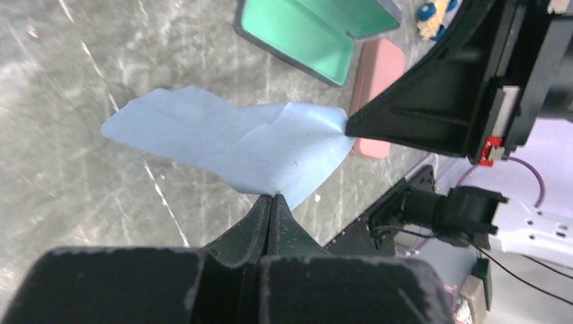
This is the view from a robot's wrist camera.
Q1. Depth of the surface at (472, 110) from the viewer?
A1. 6.9 inches

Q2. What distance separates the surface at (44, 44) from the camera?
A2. 8.2 inches

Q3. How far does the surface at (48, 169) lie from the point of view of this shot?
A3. 8.5 inches

